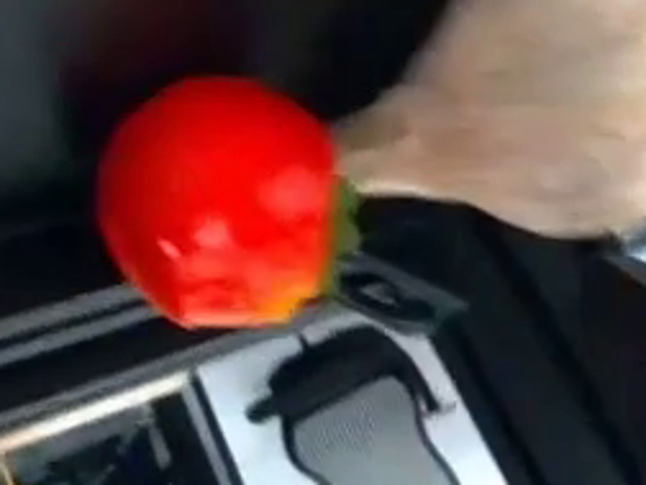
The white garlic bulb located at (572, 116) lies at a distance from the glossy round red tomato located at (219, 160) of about 4.4 cm.
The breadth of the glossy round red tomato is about 3.1 cm.
